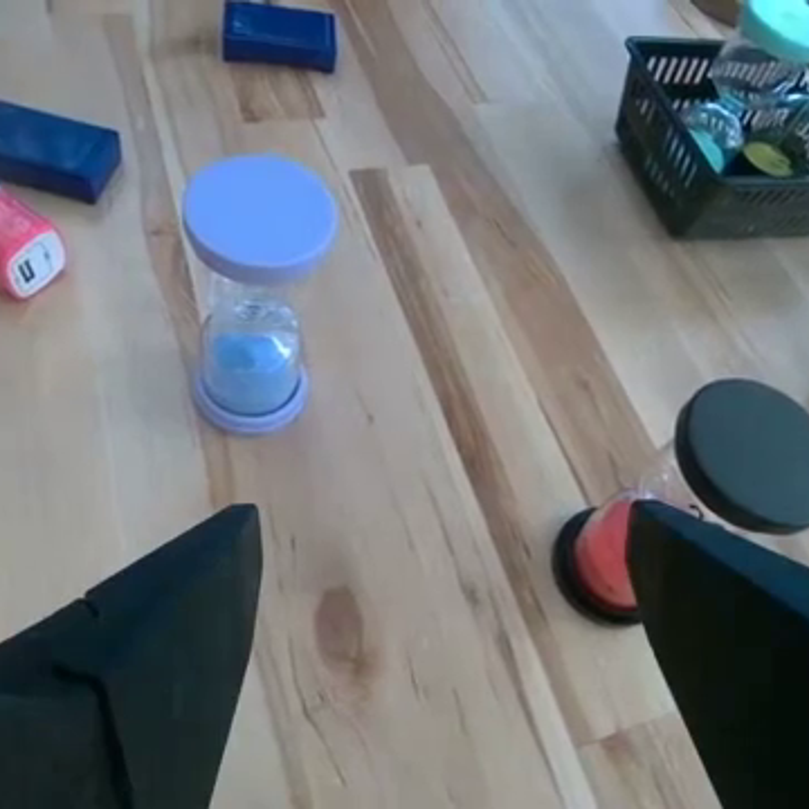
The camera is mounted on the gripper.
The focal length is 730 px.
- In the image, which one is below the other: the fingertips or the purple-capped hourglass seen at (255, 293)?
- In the image, the fingertips are below the purple-capped hourglass seen at (255, 293).
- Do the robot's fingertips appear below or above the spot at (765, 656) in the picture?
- In the picture, the robot's fingertips are above the spot at (765, 656).
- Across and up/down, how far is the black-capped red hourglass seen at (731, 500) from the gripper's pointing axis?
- To line the gripper up with the black-capped red hourglass seen at (731, 500) in its own frame, it should move 3.1 inches right and 1.4 inches down.
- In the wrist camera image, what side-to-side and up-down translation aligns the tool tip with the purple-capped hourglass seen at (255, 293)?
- Move 2.1 inches left and 0.3 inches up to align with the purple-capped hourglass seen at (255, 293).
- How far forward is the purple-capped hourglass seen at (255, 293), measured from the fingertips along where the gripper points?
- Approx. 5.0 inches.
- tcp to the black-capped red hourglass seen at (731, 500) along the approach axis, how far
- Approximately 2.8 inches.
